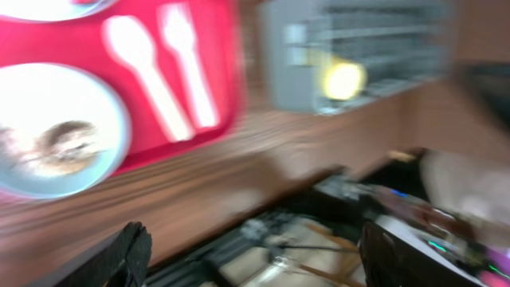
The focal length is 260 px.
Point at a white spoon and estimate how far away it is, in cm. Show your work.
Location: (128, 40)
Endpoints: (116, 16), (173, 140)
Size in the image = sqrt((173 - 116)**2 + (140 - 16)**2) = 136 px
Real size ~ 15.2 cm
Distance = focal length * real size / size in the image = 260 * 15.2 / 136 = 29.1 cm
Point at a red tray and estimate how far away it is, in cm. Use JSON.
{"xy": [64, 42], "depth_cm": 25.3}
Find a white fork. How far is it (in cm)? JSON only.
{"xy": [178, 30], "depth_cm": 31.2}
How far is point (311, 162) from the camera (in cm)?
54.6
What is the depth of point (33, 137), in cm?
24.6
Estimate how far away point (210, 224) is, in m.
0.414
